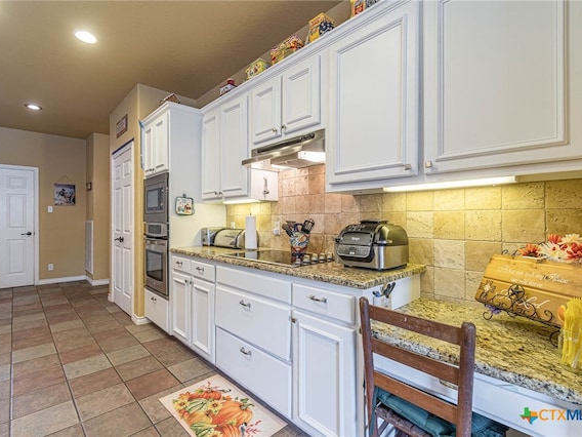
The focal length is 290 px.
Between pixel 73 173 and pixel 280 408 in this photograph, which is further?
pixel 73 173

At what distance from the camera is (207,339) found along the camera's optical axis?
88.0 inches

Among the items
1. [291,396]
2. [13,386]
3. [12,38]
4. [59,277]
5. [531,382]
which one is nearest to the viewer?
[531,382]

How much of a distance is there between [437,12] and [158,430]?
254 cm

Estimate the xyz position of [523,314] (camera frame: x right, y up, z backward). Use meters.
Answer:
(0.85, -0.35, -1.10)

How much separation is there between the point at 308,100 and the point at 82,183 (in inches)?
221

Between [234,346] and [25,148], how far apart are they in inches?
225

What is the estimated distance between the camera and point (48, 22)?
221cm

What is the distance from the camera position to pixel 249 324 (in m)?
1.85

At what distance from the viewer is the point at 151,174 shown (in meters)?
3.08

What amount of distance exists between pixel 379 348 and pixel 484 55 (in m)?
1.20

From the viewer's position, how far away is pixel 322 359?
1450mm

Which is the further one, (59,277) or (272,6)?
(59,277)

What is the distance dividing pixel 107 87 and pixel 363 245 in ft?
11.7

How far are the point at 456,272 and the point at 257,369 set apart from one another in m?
1.29

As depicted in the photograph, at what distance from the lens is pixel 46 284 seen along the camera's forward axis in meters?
5.11

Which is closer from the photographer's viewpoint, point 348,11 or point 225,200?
point 348,11

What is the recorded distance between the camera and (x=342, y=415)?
1363 mm

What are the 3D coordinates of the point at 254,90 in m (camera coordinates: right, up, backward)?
(-0.29, 0.99, -2.24)

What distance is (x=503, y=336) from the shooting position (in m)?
1.14

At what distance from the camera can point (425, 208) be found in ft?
5.51

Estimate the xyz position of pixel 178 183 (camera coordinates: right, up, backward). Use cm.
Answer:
(-112, 35, -282)

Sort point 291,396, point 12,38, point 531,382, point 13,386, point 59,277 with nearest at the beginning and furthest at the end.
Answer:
1. point 531,382
2. point 291,396
3. point 13,386
4. point 12,38
5. point 59,277
